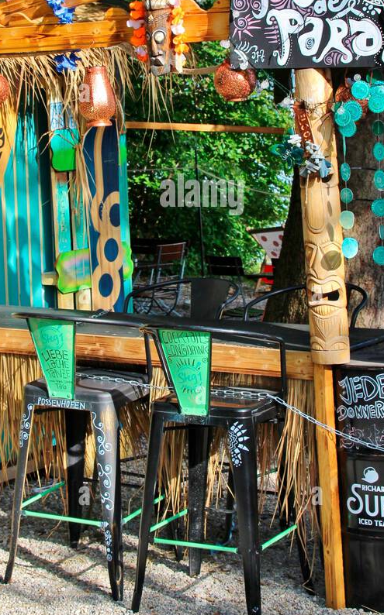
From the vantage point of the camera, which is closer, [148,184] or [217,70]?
[217,70]

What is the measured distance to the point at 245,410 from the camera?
4.00 m

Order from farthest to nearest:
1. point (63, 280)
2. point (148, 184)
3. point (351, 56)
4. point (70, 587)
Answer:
point (148, 184) > point (63, 280) > point (70, 587) > point (351, 56)

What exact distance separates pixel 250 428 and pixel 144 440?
1324 millimetres

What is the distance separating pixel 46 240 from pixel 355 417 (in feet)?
9.79

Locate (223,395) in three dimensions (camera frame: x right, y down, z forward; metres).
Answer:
(0.13, 0.37, 4.21)

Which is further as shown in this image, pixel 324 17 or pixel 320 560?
pixel 320 560

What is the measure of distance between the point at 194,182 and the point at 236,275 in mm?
2316

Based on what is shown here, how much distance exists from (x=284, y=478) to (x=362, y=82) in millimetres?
1739

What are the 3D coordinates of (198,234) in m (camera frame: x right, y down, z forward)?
(0.09, -1.07, 14.39)

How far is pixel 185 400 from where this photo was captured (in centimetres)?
404

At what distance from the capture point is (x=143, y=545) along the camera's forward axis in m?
4.16

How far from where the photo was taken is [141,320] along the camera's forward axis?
4.82 metres

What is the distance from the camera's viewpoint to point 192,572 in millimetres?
4601

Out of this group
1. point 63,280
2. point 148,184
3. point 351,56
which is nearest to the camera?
point 351,56

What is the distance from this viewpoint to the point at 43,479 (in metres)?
6.22

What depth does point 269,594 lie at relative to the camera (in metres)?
4.39

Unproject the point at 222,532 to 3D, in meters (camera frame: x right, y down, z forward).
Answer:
(0.15, 1.12, 5.02)

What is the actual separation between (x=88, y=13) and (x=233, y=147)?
7.44m

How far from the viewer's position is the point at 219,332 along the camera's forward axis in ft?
13.5

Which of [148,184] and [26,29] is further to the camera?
[148,184]

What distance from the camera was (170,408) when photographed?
13.5ft

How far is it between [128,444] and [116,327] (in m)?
0.56
